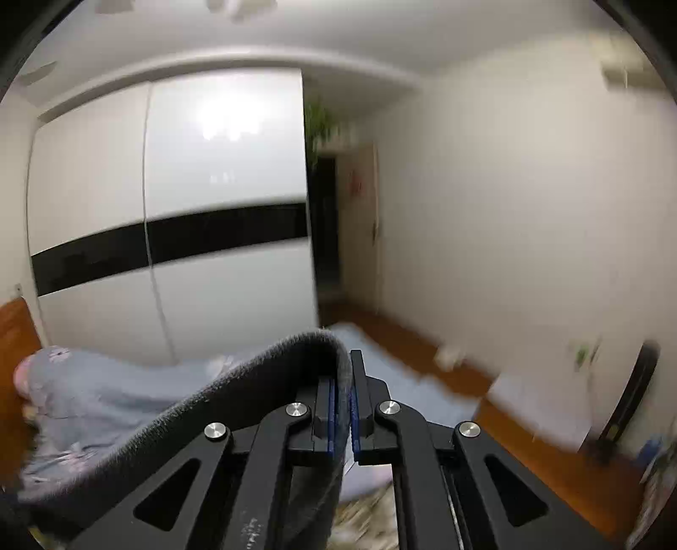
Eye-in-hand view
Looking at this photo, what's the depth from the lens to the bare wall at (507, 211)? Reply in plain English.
4.4 feet or so.
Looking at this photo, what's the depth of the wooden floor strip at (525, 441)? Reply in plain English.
3.5 feet or so.
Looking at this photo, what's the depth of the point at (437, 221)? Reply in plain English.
6.3 feet or so.
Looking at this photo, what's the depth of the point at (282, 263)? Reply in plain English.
5.3 feet or so.
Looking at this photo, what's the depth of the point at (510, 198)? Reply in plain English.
4.3 feet or so.
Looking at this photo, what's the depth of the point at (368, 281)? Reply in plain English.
9.5 feet or so.
